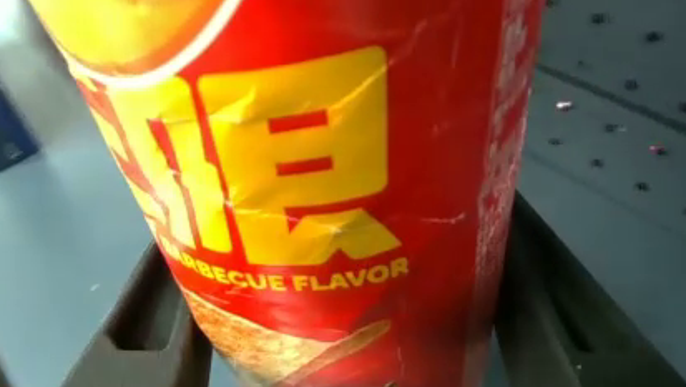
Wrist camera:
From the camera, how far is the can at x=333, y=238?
Approx. 6.6 centimeters.
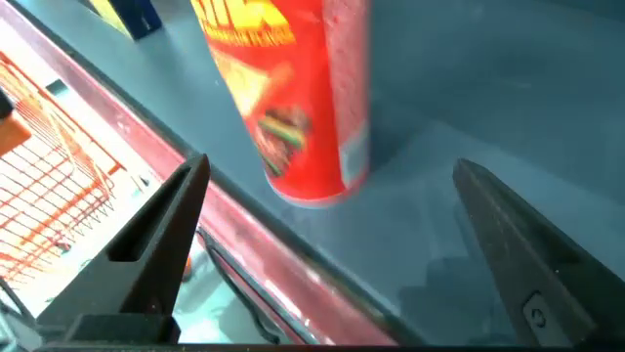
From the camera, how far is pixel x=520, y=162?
Approx. 19.7 centimeters.
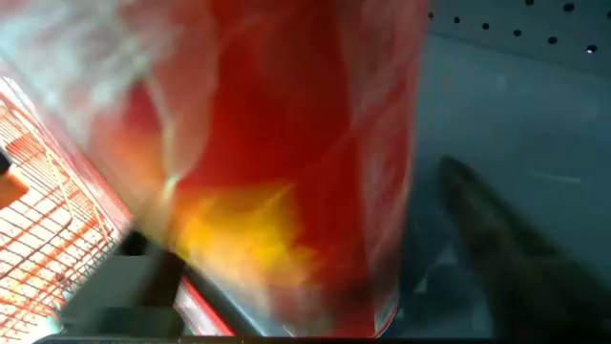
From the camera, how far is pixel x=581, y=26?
Approx. 21.6 centimeters.
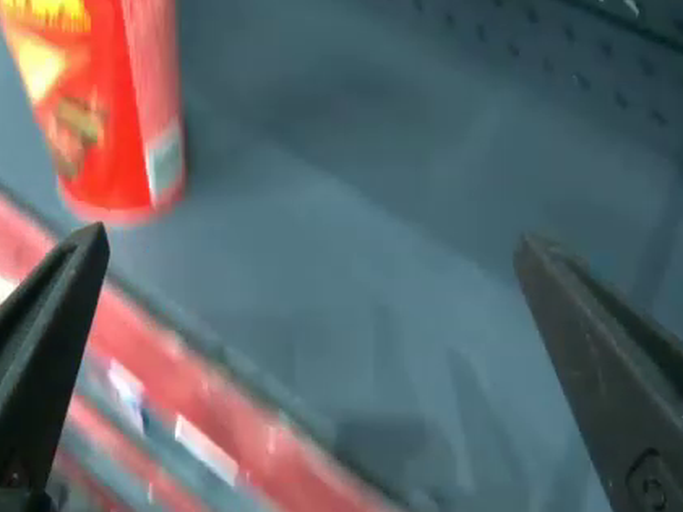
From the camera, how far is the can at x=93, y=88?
Approx. 19.3 centimeters.
